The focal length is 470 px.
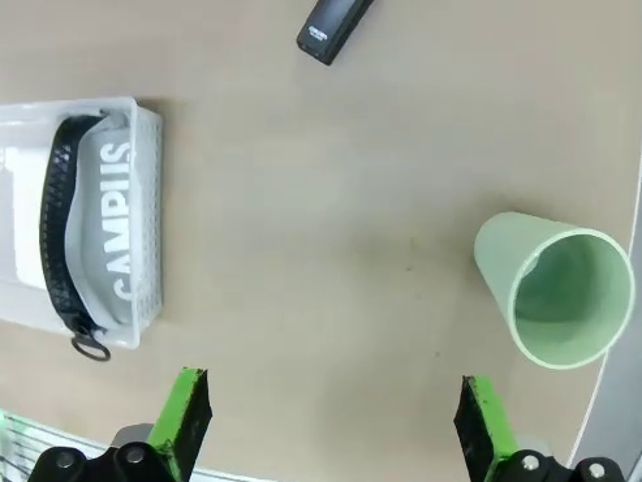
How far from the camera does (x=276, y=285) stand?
43.9 cm

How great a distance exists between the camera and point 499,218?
0.383m

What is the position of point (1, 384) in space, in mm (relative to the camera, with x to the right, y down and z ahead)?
(-430, 196, 514)

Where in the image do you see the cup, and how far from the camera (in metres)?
(556, 288), 0.351 metres

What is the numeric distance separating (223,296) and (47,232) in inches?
7.00

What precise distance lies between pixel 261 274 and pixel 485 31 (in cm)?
30.3

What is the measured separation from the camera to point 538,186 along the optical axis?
0.394 metres

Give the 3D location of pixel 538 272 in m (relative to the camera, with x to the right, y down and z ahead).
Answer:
(0.190, 0.028, 0.383)

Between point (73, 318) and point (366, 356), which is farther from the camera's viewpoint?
point (366, 356)

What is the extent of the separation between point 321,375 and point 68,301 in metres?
0.248

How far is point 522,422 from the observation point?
0.443m

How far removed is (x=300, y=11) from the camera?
388 millimetres

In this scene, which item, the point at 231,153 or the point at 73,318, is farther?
the point at 231,153

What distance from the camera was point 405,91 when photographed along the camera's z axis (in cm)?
39.2

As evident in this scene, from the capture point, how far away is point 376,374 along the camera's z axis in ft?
1.465

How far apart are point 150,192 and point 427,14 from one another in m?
0.295

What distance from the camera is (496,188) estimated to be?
399 millimetres

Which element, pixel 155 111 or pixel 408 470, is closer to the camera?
pixel 155 111
